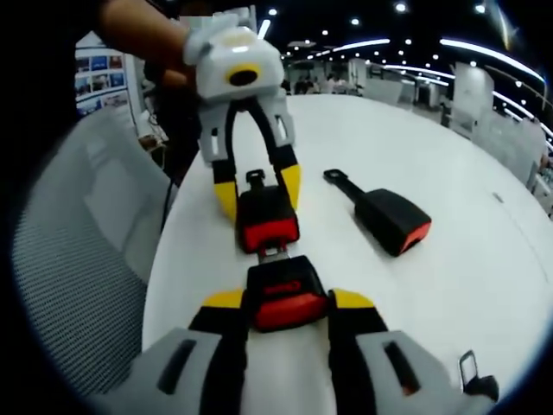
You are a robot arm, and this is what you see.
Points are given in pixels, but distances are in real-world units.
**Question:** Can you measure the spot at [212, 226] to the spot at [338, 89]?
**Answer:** about 537.3 cm

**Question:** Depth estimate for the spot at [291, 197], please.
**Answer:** about 18.6 cm

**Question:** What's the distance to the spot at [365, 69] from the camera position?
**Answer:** about 394.8 cm

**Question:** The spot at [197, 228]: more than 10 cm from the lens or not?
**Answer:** yes

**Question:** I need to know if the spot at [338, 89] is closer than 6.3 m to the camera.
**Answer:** yes

